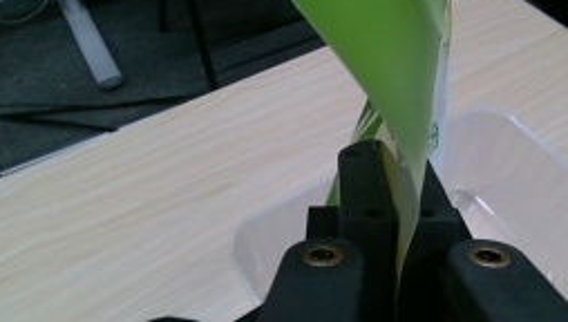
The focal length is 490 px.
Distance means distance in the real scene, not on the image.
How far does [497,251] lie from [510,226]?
355 millimetres

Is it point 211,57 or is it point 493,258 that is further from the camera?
point 211,57

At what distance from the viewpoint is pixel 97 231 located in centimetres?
42.0

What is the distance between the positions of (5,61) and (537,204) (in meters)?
1.65

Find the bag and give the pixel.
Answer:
(381,14)

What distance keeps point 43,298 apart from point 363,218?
0.37 m

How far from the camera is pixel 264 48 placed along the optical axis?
5.174 feet

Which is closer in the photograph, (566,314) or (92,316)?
(566,314)

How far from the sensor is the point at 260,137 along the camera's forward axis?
476 mm

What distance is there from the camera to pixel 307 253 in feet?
0.25

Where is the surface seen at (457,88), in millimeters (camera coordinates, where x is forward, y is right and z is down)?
(508, 187, -79)

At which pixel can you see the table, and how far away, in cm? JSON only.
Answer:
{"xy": [36, 249], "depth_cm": 41.2}

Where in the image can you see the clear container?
[531,191]

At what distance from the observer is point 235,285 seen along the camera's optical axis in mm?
381

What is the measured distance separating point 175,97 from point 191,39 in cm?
26.2

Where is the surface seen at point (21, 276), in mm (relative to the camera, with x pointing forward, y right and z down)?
(397, -201, 90)

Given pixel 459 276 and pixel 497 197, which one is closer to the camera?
pixel 459 276

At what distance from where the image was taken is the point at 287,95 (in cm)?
51.3

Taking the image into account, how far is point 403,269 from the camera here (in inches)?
3.27

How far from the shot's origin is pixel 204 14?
1.69 meters
